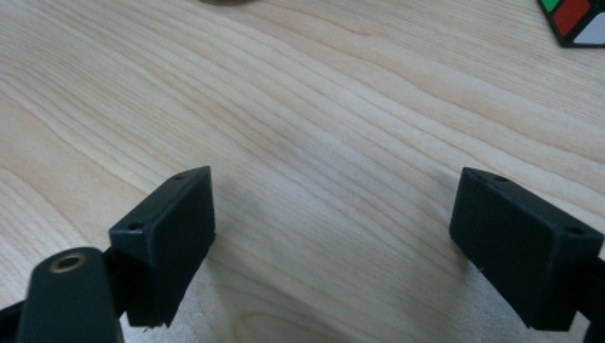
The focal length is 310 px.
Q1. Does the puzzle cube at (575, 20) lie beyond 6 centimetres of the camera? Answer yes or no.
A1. yes

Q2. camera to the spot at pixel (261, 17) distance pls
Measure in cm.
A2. 15.6

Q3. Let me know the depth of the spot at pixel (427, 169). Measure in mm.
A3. 112

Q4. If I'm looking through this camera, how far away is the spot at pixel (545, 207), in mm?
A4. 66

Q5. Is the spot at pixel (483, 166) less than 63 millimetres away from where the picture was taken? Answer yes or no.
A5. no

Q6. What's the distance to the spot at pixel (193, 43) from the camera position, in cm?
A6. 14.8

